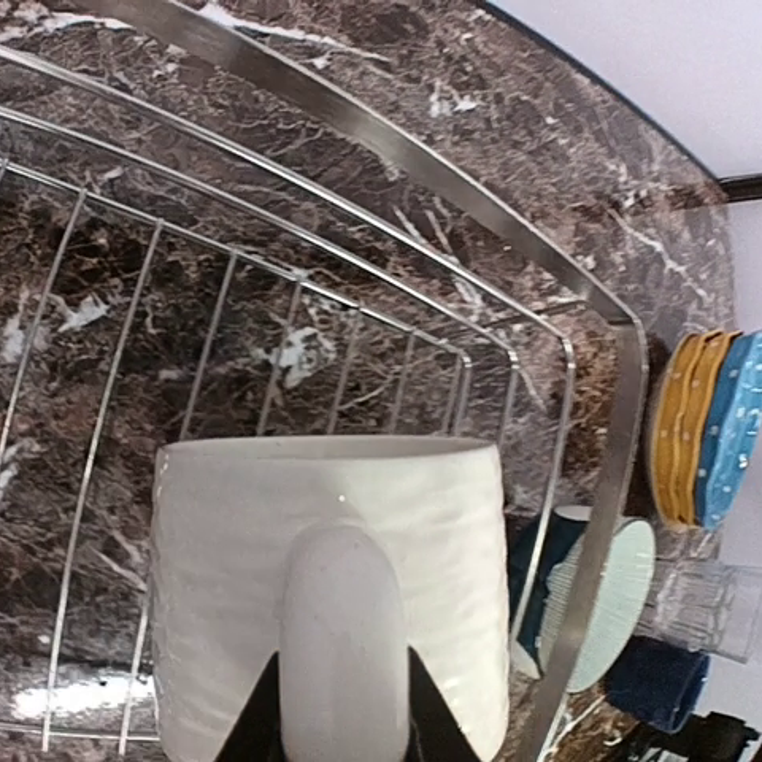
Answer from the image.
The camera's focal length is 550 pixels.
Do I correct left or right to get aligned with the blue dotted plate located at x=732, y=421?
Right.

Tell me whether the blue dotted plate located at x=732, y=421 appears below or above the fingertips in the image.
Above.

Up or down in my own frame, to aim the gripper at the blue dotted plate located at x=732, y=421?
Down.

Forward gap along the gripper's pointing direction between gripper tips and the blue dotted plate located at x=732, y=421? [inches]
11 in.

